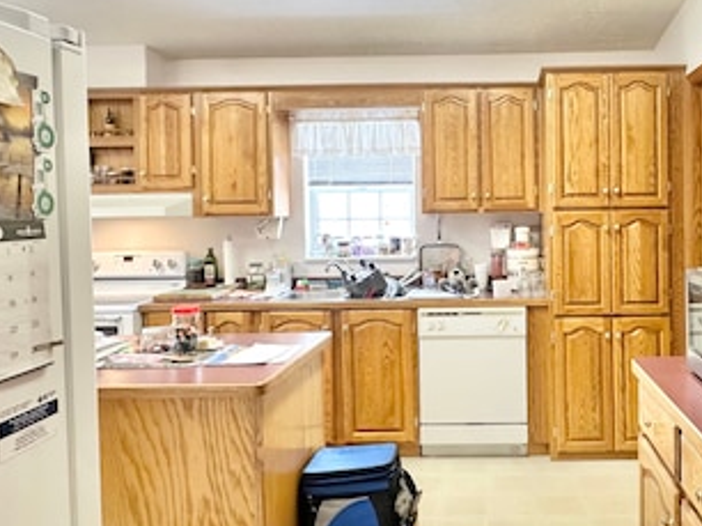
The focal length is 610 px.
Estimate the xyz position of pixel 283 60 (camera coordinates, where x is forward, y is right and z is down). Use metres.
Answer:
(4.36, -0.42, -1.41)

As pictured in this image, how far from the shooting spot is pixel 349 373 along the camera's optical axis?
3843mm

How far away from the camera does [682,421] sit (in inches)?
53.2

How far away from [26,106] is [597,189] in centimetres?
285

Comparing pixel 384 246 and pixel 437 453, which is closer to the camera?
pixel 437 453

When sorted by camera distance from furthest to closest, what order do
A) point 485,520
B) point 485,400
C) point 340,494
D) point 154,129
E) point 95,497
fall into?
1. point 154,129
2. point 485,400
3. point 485,520
4. point 340,494
5. point 95,497

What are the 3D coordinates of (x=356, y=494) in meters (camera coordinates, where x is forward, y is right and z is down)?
(2.36, 0.05, 0.84)

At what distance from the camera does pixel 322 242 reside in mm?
4542

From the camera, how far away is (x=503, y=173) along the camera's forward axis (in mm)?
3800

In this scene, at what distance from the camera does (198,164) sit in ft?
14.1

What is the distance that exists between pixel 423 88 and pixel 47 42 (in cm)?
289

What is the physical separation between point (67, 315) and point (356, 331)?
8.47 feet

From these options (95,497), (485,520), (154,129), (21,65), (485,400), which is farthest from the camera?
(154,129)

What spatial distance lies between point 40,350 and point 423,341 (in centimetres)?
264

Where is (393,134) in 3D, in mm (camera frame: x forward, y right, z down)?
(4193, 319, -891)

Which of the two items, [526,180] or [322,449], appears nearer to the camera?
[322,449]

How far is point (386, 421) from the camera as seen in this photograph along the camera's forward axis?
380 centimetres

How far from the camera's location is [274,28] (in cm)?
382

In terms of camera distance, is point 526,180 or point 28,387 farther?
point 526,180

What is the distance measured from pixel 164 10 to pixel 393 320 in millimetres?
2173

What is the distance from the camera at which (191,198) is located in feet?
14.1

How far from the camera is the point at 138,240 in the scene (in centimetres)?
467

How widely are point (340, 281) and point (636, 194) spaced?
6.95 feet
